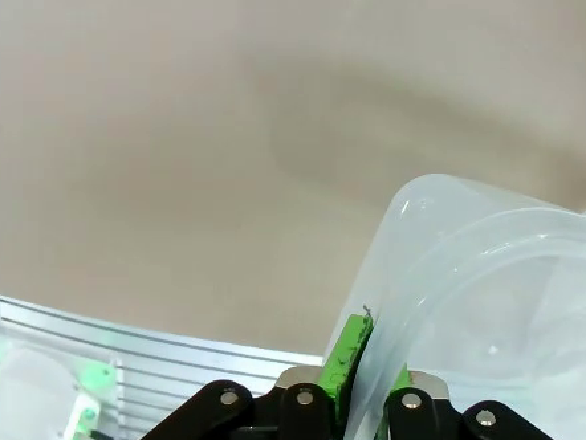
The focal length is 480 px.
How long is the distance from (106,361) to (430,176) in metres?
0.48

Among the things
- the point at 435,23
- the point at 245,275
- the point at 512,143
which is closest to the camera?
the point at 435,23

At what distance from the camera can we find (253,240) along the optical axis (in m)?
0.36

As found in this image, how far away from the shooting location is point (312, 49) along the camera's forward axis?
0.31 meters

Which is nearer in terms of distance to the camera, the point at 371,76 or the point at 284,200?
the point at 371,76

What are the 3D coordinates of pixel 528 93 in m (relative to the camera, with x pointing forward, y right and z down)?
(0.315, 0.171, -0.094)

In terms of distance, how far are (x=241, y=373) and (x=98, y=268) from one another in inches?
11.47

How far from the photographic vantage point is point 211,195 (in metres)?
0.35

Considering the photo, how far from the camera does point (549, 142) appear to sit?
12.99 inches

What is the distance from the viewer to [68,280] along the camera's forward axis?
37.7 cm

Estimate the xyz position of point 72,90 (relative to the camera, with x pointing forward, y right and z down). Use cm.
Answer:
(31.4, -16.0, -9.2)

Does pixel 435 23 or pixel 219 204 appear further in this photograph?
pixel 219 204

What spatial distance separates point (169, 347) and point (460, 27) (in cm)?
49.0

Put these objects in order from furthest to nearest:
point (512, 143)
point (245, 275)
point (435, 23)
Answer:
point (245, 275) → point (512, 143) → point (435, 23)

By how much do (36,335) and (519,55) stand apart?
63.7cm

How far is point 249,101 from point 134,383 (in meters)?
0.45

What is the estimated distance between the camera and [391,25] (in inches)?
11.75

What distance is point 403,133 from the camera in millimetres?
329

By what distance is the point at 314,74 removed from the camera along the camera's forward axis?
31.3 cm

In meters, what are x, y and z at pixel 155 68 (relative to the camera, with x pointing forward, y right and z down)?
(0.310, -0.095, -0.103)

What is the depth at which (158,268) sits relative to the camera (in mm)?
372
